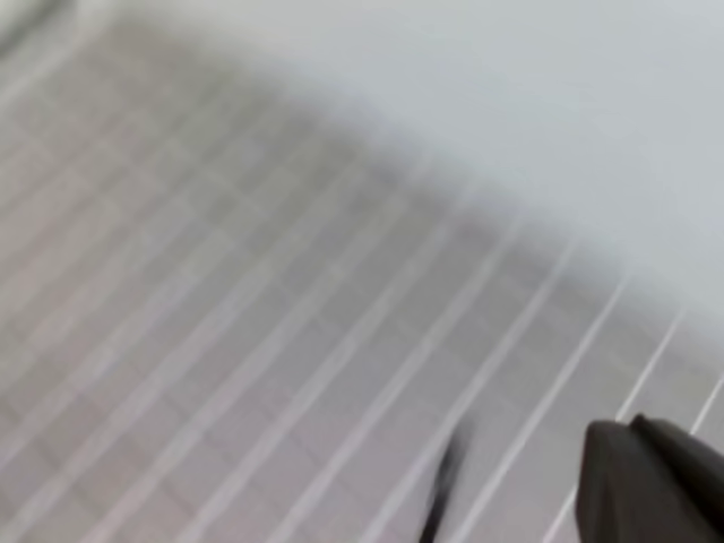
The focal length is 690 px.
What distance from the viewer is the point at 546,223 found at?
57.8cm

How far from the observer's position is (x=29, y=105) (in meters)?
0.677

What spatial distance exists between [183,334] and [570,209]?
327 mm

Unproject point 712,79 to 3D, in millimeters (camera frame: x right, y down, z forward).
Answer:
(220, -129, 420)

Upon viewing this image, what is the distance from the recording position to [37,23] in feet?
2.378

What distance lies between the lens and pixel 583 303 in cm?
56.9

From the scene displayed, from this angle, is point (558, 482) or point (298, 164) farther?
point (298, 164)

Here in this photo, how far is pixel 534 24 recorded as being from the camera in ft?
1.548

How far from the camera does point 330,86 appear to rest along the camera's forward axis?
0.645m

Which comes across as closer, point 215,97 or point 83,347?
point 83,347

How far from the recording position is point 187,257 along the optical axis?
58.6 centimetres

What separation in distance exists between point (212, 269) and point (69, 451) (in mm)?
179

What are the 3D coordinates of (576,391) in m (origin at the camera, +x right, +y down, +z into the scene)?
(0.172, 0.076, 0.523)

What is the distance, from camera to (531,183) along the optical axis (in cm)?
57.1

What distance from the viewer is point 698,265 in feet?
1.717

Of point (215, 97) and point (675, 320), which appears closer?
point (675, 320)

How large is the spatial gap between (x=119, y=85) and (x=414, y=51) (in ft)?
1.035

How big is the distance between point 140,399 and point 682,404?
0.399 meters

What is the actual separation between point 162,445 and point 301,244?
0.204m

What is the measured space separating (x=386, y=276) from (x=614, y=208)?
0.187 metres

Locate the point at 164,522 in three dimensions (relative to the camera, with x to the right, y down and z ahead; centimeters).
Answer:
(-12.4, 15.5, 46.6)
